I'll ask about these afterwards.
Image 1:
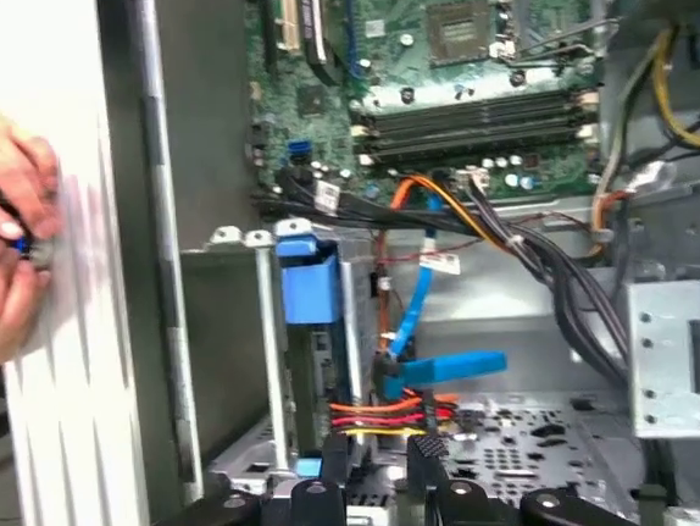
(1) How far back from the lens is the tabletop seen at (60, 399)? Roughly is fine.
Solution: 18 inches
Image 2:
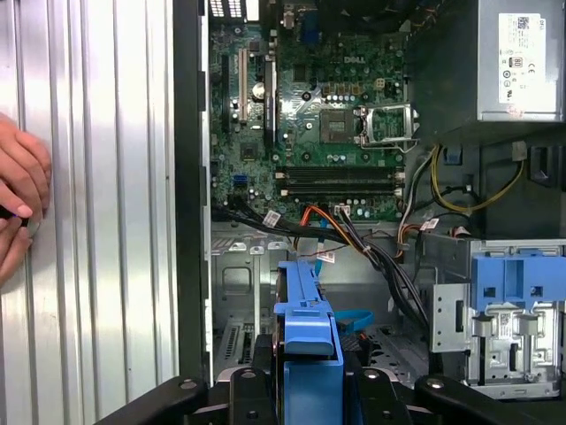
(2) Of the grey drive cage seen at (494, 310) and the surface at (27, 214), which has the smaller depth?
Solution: the grey drive cage seen at (494, 310)
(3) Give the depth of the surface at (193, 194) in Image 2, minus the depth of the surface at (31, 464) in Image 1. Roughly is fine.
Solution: -7 inches
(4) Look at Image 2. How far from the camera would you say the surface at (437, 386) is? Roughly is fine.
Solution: 4 inches
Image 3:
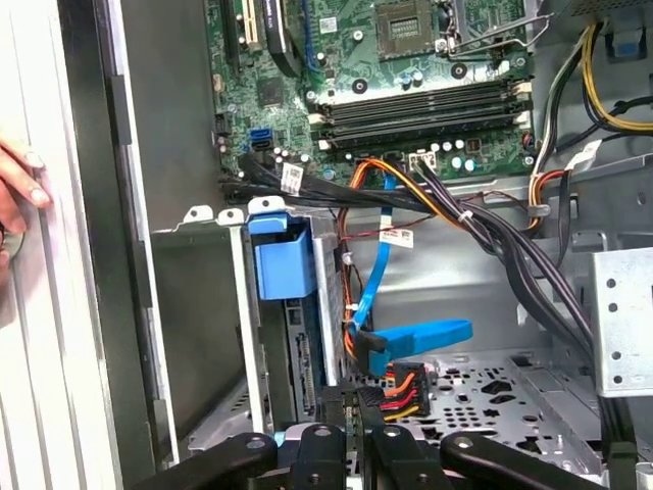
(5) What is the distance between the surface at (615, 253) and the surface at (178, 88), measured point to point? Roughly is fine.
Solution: 10 inches
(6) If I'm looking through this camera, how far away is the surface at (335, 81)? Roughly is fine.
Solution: 13 inches
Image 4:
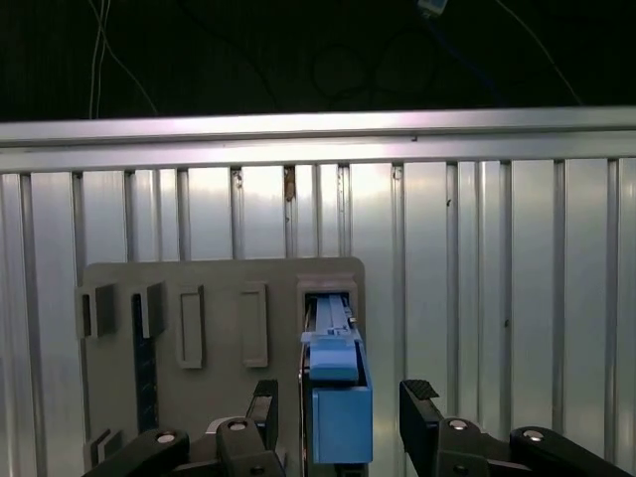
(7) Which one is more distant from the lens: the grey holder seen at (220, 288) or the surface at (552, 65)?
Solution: the surface at (552, 65)
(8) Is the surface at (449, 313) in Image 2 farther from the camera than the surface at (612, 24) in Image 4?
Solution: no
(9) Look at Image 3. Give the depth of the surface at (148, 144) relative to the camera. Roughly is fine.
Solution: 8 inches
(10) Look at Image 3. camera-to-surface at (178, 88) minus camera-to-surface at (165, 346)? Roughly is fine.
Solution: 2 inches
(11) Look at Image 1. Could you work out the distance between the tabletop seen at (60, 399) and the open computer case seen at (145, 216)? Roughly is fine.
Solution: 13 inches
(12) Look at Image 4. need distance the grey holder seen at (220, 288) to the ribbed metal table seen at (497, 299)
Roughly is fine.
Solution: 8 inches
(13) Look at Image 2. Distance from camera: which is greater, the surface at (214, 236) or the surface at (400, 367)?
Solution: the surface at (214, 236)
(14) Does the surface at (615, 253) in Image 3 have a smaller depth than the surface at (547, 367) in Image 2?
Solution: yes
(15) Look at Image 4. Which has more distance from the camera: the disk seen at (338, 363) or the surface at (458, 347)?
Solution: the surface at (458, 347)
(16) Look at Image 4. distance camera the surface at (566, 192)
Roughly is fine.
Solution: 11 inches
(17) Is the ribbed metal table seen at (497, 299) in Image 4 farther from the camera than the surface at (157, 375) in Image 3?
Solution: yes
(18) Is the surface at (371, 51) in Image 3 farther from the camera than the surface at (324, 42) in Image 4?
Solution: no
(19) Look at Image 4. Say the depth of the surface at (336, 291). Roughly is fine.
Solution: 10 inches
